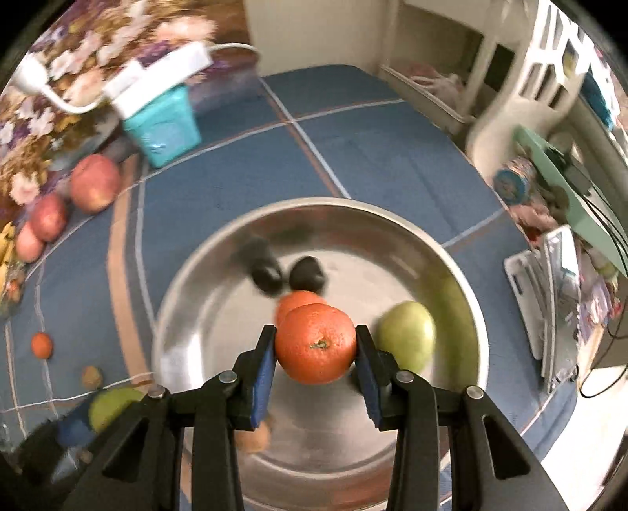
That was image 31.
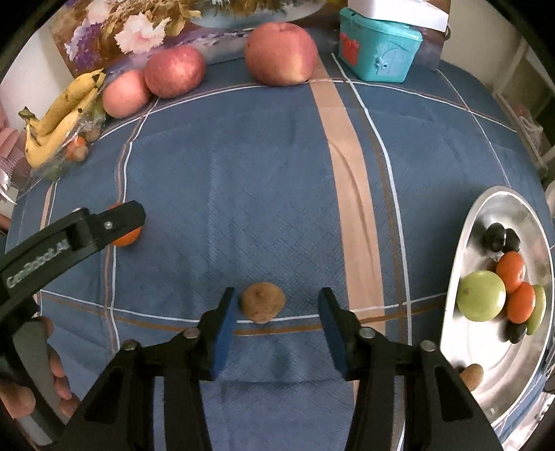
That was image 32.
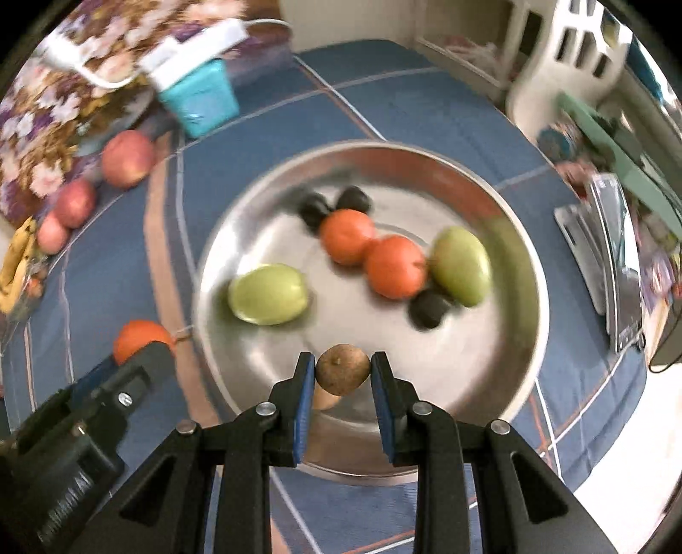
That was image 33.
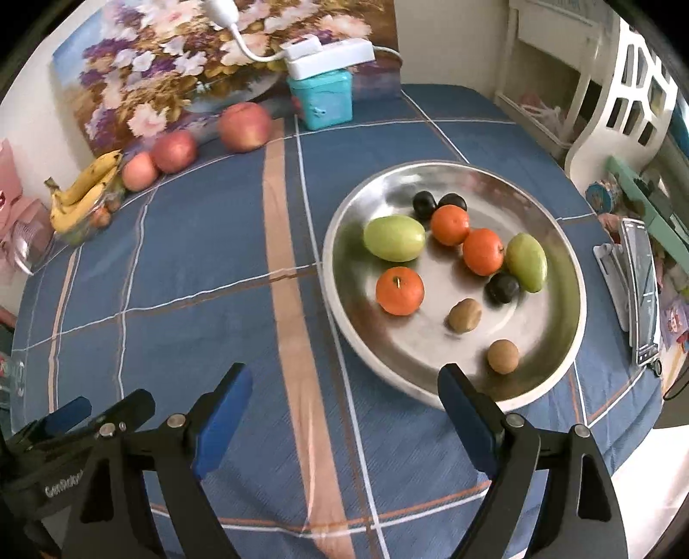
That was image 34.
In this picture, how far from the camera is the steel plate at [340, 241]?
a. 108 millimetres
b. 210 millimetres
b.
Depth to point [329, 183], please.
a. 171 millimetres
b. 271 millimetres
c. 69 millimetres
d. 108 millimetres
b.
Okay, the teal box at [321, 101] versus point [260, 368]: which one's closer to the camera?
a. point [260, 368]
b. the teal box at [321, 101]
a.
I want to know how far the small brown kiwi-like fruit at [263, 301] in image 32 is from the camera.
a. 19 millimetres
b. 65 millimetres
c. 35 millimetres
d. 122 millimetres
d.
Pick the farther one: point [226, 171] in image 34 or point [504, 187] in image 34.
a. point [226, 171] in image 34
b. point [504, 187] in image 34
a.
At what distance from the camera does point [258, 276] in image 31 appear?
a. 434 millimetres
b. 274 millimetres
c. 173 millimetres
c.
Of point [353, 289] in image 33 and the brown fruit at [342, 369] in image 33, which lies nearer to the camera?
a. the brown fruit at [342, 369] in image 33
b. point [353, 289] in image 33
a.
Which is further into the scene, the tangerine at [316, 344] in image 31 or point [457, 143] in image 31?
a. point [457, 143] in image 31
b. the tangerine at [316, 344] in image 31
a.
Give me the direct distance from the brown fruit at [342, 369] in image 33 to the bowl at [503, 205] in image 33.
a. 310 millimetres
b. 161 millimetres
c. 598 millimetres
b.
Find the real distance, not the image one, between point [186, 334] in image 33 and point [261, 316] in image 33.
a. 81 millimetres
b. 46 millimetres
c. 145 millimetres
a.
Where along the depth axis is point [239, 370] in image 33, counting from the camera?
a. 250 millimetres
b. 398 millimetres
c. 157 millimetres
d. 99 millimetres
c.
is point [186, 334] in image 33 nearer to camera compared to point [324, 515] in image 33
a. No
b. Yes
a.
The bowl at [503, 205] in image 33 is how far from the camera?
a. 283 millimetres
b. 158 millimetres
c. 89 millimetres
b.
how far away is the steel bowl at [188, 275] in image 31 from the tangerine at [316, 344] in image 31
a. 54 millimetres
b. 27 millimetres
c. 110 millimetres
c.
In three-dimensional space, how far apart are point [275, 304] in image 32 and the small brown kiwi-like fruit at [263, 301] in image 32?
8 millimetres
